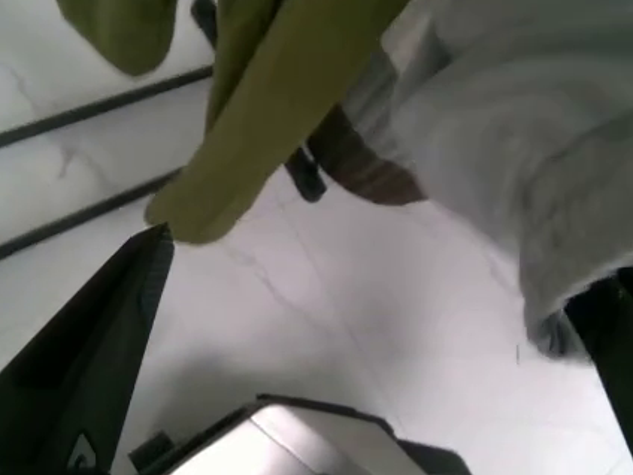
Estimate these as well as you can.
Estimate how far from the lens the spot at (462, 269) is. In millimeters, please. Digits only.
971
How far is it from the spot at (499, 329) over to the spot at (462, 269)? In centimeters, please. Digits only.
14
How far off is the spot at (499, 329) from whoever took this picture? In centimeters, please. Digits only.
97
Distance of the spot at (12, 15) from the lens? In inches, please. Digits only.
29
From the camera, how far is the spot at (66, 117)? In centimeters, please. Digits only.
72
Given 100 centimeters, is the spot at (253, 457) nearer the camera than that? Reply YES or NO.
YES
